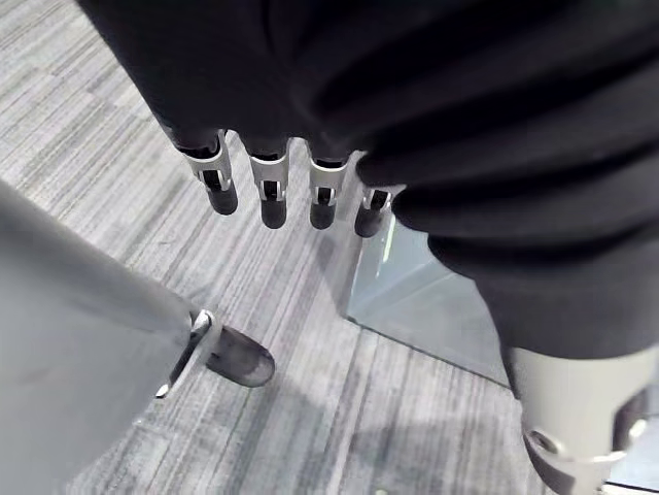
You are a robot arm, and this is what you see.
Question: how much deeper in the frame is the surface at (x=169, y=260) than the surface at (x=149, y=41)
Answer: 18.4in

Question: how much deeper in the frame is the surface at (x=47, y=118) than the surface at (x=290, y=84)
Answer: 19.7in

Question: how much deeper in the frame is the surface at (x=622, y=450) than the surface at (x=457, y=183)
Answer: 2.8in

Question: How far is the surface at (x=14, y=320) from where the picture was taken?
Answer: 3.1in

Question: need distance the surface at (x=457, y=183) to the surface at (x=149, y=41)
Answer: 2.6in

